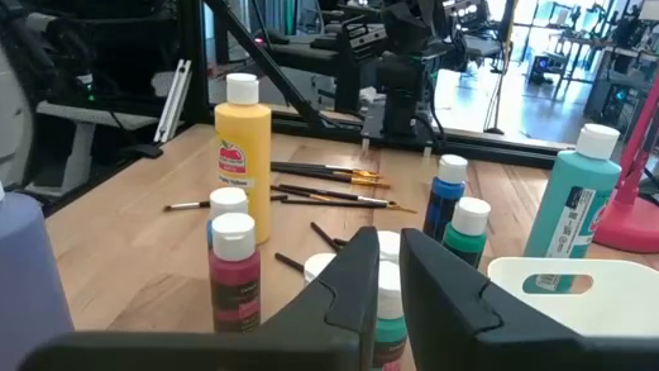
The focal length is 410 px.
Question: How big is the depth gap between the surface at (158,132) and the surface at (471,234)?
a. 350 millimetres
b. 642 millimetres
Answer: a.

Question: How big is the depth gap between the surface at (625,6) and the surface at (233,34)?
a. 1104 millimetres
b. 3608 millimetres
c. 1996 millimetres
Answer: b.

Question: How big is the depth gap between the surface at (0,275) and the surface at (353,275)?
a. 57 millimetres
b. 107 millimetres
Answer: b.

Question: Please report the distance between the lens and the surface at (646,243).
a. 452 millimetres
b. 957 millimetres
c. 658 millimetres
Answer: a.

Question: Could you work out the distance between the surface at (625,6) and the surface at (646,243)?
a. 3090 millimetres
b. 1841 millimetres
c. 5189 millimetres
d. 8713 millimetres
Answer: c.

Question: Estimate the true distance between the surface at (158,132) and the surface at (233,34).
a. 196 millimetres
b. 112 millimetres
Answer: a.

